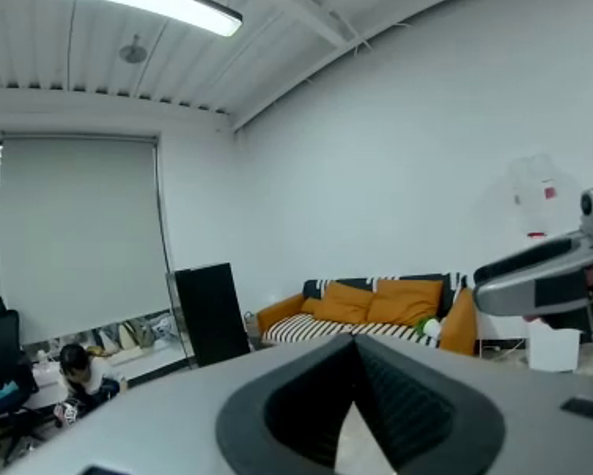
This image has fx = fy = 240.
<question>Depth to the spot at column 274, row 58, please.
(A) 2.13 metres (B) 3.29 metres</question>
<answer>A</answer>
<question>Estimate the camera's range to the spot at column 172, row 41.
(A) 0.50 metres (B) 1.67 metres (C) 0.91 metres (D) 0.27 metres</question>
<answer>B</answer>
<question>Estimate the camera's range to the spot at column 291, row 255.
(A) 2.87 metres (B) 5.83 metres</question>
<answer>A</answer>
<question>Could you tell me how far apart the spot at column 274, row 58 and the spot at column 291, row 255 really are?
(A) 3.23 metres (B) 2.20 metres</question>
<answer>B</answer>
